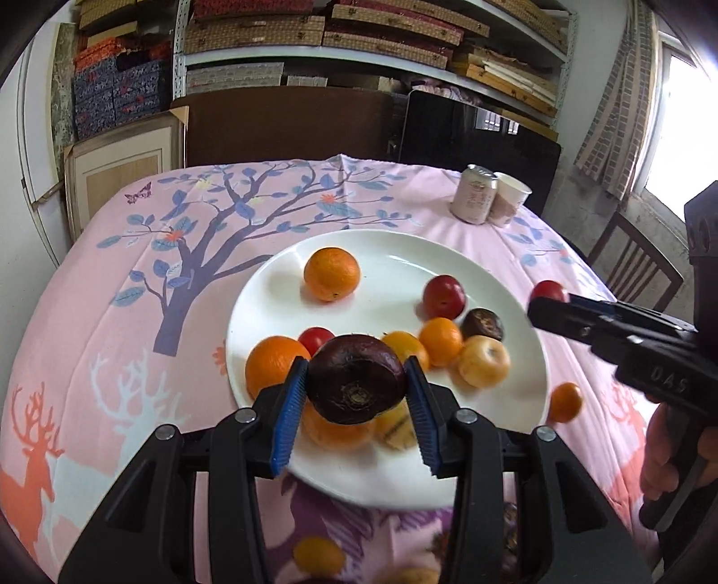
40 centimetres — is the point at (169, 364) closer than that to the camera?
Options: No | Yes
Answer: Yes
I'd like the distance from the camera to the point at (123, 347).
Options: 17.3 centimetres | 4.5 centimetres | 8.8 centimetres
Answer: 17.3 centimetres
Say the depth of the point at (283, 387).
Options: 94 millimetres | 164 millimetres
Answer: 94 millimetres
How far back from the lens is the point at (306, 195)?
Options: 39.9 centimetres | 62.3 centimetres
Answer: 39.9 centimetres
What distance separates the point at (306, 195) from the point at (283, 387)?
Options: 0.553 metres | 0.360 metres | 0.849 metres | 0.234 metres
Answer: 0.360 metres
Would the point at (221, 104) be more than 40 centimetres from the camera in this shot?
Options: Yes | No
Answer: Yes
